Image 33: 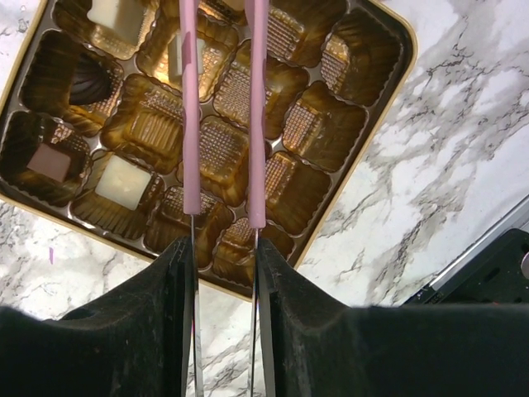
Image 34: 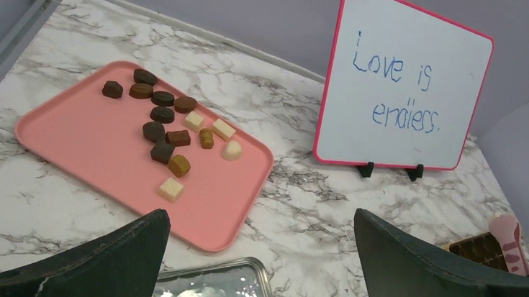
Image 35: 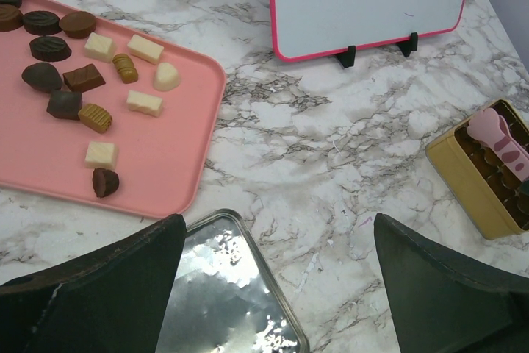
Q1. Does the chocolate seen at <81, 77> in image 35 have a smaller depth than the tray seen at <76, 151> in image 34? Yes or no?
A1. Yes.

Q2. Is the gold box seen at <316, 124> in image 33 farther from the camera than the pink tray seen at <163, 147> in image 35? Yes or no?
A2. No.

